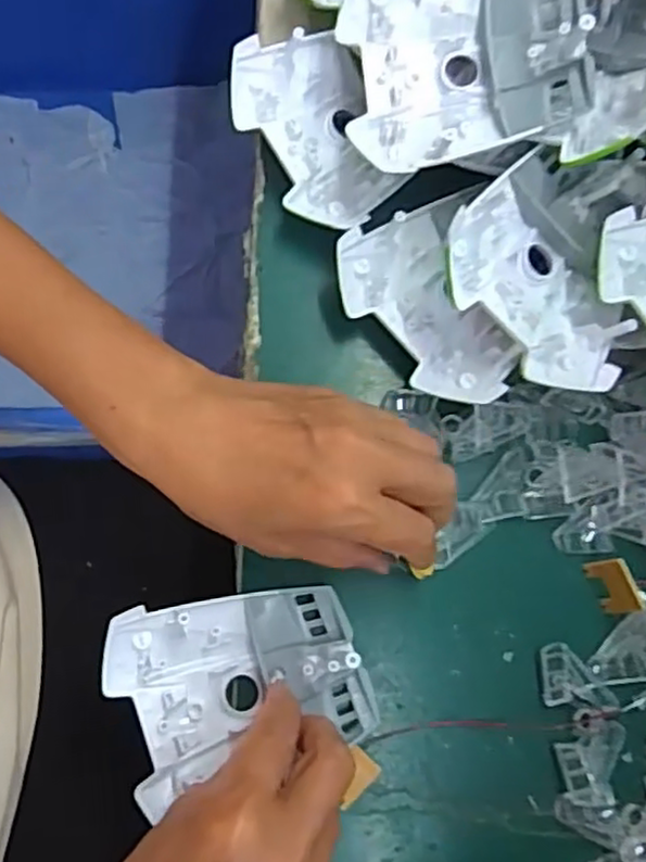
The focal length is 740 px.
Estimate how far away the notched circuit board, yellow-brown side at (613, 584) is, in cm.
34.0
